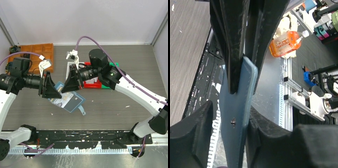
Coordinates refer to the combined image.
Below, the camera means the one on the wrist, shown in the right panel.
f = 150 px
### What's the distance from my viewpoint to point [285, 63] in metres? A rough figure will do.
Around 0.98 metres.

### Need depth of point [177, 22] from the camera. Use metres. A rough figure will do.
Around 0.48 metres.

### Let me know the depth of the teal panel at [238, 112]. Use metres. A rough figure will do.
Around 0.11 metres.

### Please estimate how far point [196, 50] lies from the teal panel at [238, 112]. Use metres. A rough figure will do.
Around 0.47 metres.

